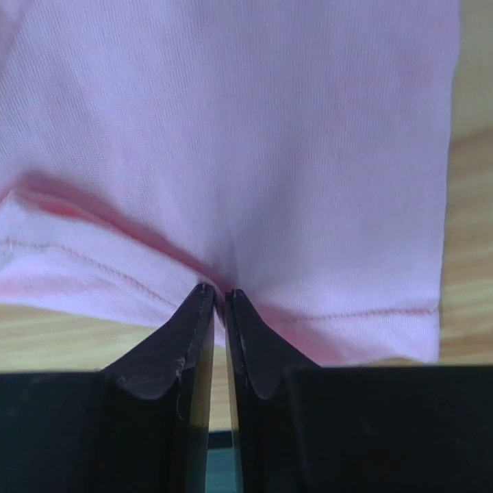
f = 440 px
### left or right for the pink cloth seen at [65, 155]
Left.

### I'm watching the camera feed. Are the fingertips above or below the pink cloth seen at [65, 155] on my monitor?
Below.

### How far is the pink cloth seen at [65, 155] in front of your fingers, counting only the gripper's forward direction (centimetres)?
1.4 centimetres.

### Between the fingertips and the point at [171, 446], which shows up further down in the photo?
The point at [171, 446].

